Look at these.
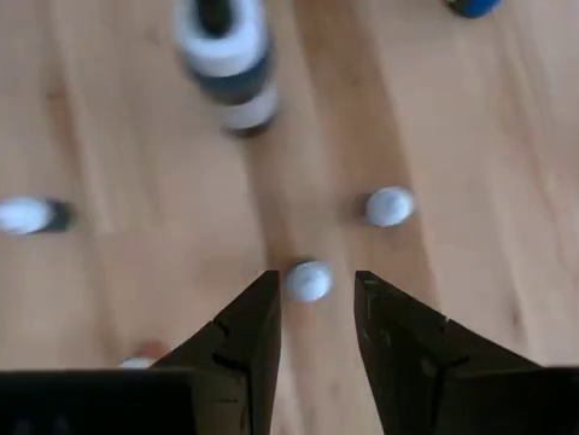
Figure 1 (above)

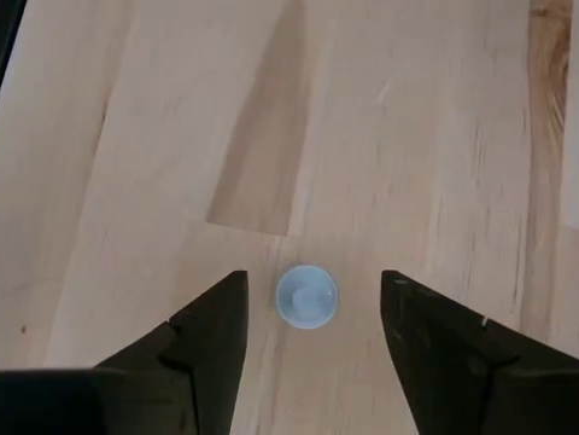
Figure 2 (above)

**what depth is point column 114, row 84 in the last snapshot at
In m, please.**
0.159 m

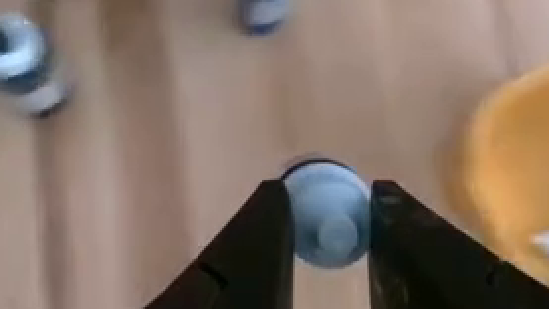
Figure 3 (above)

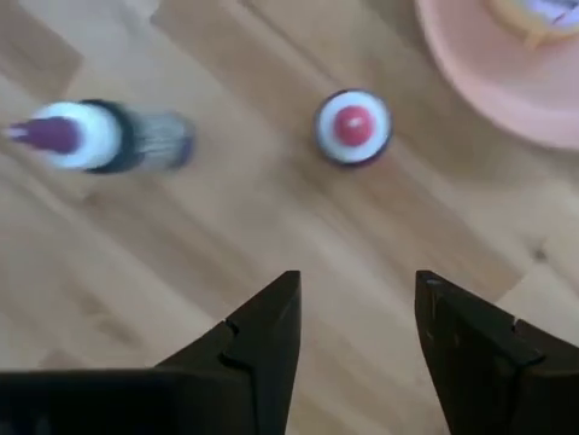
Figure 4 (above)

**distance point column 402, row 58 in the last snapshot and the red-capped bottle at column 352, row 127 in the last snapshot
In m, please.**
0.116 m

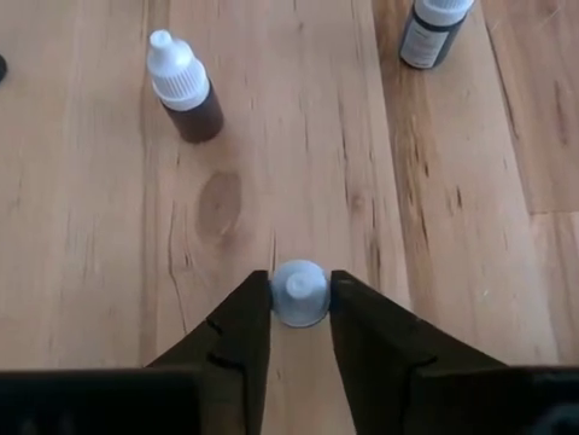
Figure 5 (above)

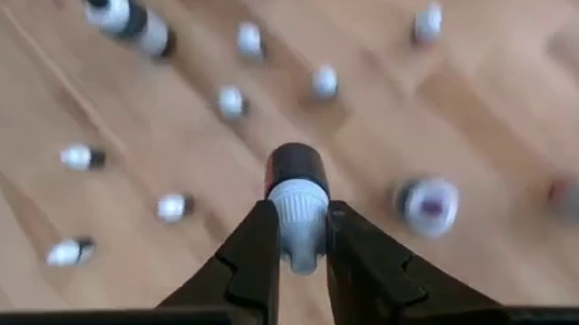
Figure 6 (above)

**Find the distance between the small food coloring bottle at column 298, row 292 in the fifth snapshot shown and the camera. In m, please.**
0.102 m

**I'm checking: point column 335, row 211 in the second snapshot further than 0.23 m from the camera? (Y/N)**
N

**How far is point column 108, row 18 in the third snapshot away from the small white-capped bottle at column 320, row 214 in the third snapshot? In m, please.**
0.330 m

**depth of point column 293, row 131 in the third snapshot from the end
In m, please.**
0.248 m

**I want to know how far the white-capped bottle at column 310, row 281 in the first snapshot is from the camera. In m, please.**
0.174 m

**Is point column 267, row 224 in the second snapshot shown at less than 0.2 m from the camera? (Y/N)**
Y

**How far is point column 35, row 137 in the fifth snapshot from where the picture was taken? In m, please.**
0.156 m

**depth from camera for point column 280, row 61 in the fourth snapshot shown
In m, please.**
0.241 m

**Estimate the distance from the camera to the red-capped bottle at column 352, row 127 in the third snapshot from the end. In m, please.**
0.143 m

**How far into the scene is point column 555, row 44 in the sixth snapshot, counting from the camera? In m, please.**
0.337 m

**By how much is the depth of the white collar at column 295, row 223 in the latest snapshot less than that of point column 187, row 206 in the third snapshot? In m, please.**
0.287 m

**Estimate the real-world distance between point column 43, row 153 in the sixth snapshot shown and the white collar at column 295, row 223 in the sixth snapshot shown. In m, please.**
0.372 m

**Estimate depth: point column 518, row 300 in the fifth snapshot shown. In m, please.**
0.134 m

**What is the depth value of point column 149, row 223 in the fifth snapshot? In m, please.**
0.145 m

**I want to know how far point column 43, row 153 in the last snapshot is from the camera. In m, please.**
0.392 m

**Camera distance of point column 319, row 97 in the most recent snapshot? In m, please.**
0.360 m

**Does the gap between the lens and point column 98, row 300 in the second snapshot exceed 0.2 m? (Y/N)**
N

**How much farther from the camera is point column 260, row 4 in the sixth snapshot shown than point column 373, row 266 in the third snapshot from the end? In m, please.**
0.115 m

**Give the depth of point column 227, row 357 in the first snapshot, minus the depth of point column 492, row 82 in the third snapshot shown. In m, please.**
-0.372 m

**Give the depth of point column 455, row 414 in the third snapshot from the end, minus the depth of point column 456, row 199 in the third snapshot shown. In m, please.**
-0.327 m

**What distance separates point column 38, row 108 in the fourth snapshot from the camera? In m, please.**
0.268 m

